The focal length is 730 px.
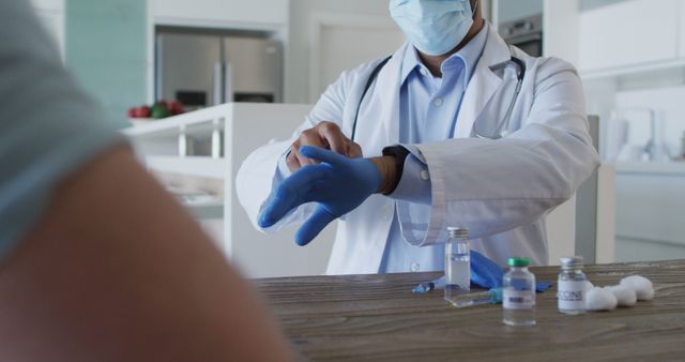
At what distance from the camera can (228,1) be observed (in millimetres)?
5027

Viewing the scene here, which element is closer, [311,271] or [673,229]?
[311,271]

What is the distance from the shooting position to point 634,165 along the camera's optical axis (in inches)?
132

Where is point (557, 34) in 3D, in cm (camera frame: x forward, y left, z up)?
(397, -117, 80)

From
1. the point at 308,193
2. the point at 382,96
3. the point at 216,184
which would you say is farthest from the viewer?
the point at 216,184

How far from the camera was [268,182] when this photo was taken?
4.17ft

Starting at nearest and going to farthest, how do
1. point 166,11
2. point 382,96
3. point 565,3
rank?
point 382,96 < point 565,3 < point 166,11

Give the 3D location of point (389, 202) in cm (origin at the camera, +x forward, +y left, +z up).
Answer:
(127, -8, -4)

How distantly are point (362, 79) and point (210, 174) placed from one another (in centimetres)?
112

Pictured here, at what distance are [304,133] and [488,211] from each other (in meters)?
0.31

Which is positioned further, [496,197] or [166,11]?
[166,11]

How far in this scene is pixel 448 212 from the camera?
1.03 meters

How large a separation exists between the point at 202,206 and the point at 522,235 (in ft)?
4.22

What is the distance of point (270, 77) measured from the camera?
16.9ft

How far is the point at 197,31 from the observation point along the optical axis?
5.18 m

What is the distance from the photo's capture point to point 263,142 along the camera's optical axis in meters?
1.94

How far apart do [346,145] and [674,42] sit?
109 inches

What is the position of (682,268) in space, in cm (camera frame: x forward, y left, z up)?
(112, -52, -13)

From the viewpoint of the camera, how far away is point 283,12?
5.12 metres

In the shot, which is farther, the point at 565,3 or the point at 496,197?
the point at 565,3

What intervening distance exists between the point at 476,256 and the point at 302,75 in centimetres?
454

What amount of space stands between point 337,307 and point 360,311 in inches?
1.1

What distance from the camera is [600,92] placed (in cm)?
401
